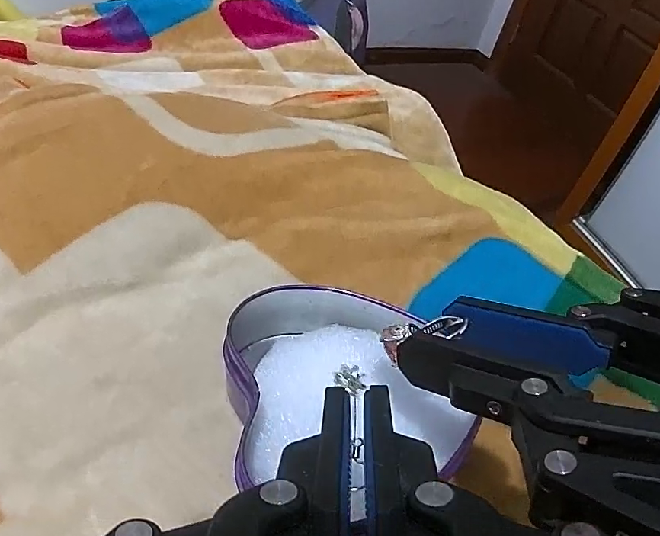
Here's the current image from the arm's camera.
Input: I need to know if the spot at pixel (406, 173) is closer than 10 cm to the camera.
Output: no
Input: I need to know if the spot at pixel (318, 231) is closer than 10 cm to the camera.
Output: no
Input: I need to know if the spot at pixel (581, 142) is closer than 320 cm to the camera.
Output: yes
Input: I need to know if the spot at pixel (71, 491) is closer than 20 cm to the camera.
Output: yes
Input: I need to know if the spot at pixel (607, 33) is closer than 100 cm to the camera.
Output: no
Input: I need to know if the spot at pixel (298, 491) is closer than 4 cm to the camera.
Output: no
